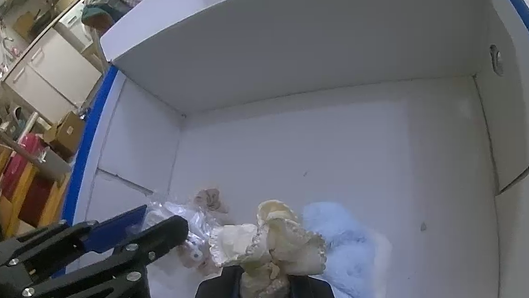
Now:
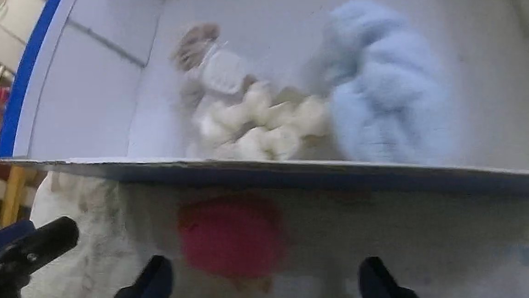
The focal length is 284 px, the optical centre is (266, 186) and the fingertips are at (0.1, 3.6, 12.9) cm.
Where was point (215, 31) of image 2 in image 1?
[218, 196]
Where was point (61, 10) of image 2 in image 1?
[92, 156]
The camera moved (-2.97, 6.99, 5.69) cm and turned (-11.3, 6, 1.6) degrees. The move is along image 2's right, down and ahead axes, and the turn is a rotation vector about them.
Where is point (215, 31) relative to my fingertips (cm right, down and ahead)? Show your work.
Same point in image 1: (218, 196)
Lens distortion: too large to triangulate
Estimated depth ≈ 17.2 cm
Right of the camera ≈ -3.5 cm
Down from the camera ≈ -10.6 cm
From the fingertips = (right, down, depth) - fingertips = (-3.5, -10.6, 17.2) - (0.1, 3.6, 12.9) = (-3.6, -14.2, 4.3) cm
Is that point where the fingertips would close? no
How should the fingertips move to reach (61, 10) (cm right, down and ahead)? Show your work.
Same point in image 1: (92, 156)
Lens distortion: too large to triangulate
Estimated depth ≈ 13.8 cm
Right of the camera ≈ -15.2 cm
Down from the camera ≈ -13.0 cm
From the fingertips = (right, down, depth) - fingertips = (-15.2, -13.0, 13.8) - (0.1, 3.6, 12.9) = (-15.3, -16.6, 0.9) cm
Is that point where the fingertips would close? no
